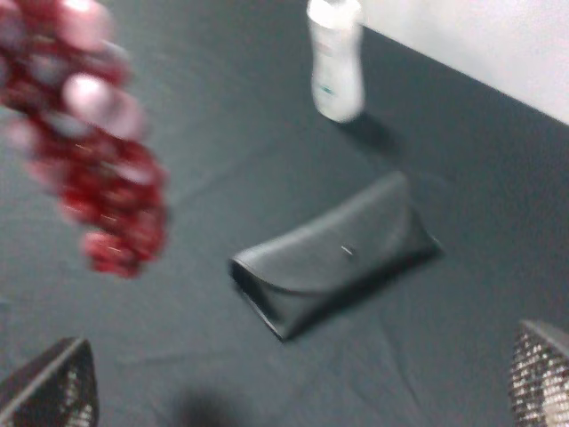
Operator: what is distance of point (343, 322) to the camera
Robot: 45.0 cm
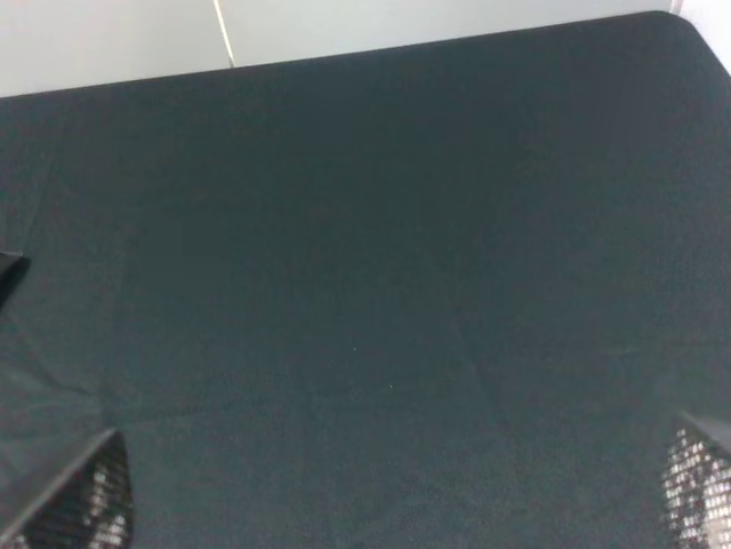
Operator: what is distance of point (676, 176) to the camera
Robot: 54.2 cm
